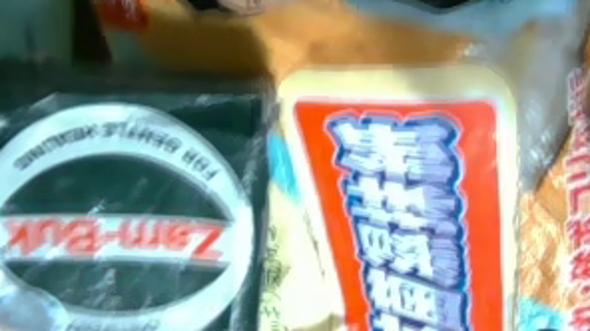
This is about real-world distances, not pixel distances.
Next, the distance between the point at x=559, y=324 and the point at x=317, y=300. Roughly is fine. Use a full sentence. The estimated distance from the point at x=317, y=300 to the point at x=559, y=324 is 0.06m.
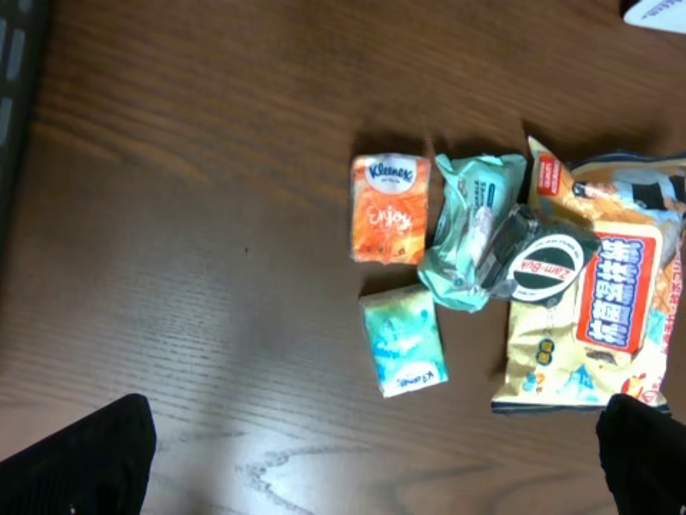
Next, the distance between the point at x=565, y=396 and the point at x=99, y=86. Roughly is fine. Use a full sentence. The estimated distance from the point at x=99, y=86 to the point at x=565, y=396 is 0.39m.
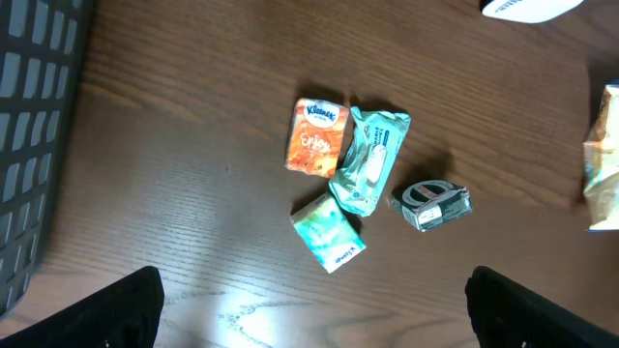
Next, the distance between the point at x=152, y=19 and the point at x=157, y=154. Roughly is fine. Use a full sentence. The estimated distance from the point at x=157, y=154 to the point at x=152, y=19 is 0.13m.
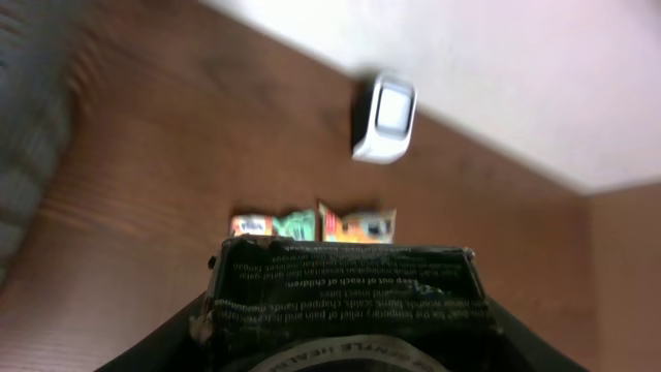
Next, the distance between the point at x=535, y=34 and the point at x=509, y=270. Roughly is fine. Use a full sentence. The estimated distance from the point at x=509, y=270 to the point at x=535, y=34 is 0.50m.
